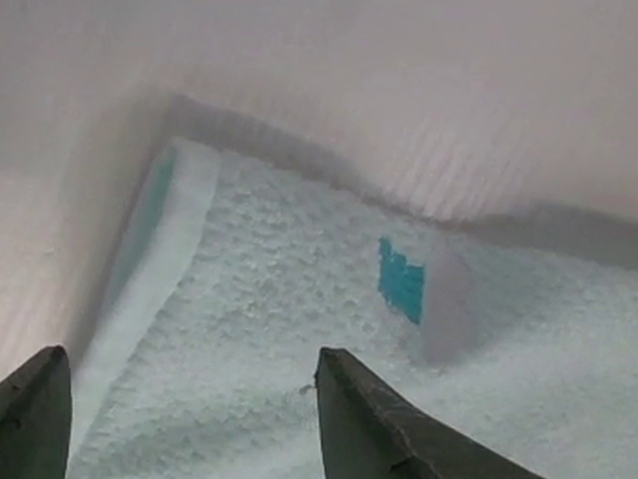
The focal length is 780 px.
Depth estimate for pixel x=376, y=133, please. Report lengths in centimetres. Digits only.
19.5

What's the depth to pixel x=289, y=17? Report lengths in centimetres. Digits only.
17.3

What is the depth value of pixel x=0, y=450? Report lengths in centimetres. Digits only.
8.9

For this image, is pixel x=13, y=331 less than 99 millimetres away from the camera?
Nope.

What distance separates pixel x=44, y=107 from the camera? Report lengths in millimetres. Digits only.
159

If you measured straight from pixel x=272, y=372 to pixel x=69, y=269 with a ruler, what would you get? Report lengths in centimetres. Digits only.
5.6

